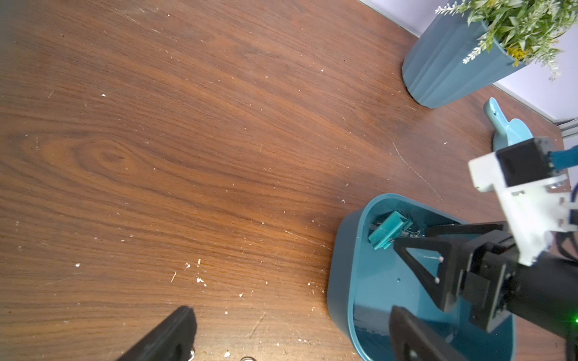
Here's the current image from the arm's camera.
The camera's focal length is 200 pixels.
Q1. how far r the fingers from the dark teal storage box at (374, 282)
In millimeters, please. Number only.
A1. 218

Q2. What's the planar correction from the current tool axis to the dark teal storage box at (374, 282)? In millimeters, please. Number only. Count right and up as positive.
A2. (114, -134)

